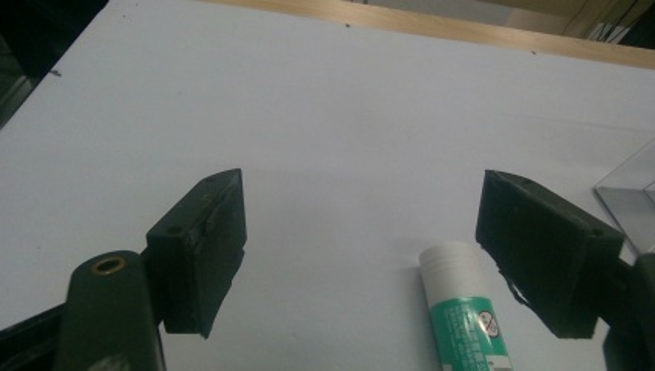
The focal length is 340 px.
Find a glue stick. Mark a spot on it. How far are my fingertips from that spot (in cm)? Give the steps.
Where the fingertips would meet: at (356, 207), depth: about 11.4 cm
Glue stick: at (471, 350), depth: about 12.6 cm
Forward = object depth - fingertip depth = 12.6 - 11.4 = 1.2 cm
Right of the fingertips: about 4.5 cm
Down from the fingertips: about 5.5 cm
Distance = sqrt(forward^2 + right^2 + down^2) = sqrt(1.2^2 + 4.5^2 + 5.5^2) = 7.2 cm
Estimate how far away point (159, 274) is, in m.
0.066
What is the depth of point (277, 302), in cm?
14.7
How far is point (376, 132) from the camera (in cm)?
23.0
